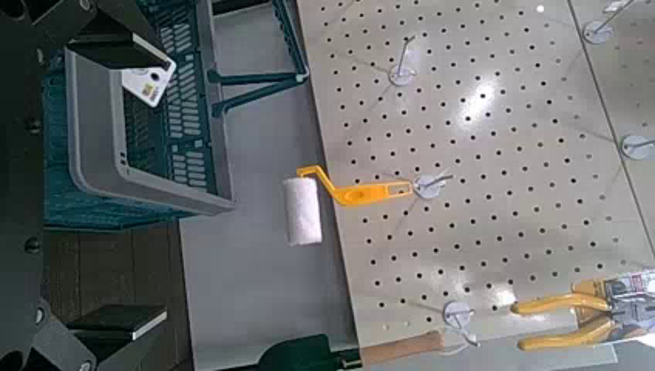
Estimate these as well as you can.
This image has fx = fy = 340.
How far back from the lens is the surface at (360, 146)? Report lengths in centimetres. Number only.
49
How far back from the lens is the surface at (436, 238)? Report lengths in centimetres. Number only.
46
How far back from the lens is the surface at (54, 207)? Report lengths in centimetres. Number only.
26
